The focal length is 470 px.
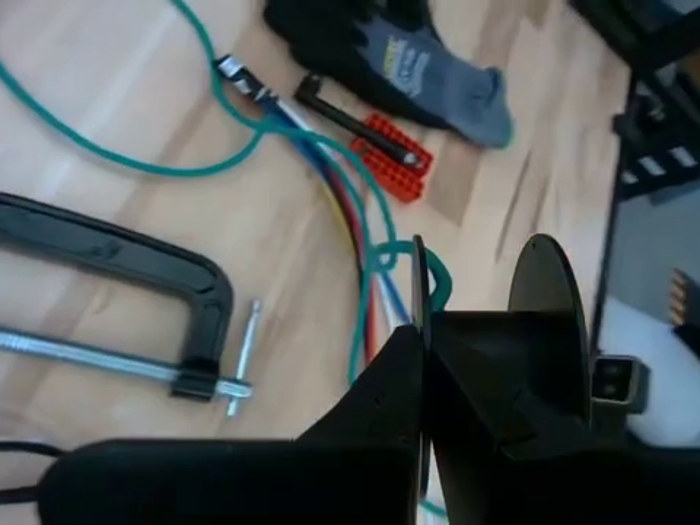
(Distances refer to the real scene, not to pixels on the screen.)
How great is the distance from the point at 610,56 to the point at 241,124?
0.510m

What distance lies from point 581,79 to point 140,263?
0.520m

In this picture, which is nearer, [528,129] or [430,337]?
[430,337]

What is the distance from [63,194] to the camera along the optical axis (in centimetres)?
26.4

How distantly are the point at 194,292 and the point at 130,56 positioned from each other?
153 millimetres

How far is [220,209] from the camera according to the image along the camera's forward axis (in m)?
0.305

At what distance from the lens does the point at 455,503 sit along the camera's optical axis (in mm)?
75

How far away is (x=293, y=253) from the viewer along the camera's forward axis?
0.324 meters

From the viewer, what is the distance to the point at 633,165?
2.400 feet

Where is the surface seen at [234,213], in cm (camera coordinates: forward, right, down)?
(30.9, -7.5, -3.1)

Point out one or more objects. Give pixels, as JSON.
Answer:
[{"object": "green wire", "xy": [442, 283]}]

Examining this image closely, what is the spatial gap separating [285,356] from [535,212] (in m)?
0.291

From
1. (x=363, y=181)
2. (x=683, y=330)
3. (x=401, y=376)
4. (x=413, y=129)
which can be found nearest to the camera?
(x=401, y=376)

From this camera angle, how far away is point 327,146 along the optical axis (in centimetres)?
34.5

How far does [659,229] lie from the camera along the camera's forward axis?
2004mm

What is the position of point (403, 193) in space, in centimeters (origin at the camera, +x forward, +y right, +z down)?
(36.8, 4.2, -5.4)

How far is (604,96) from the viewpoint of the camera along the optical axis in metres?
0.559

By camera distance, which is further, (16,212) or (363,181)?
(363,181)
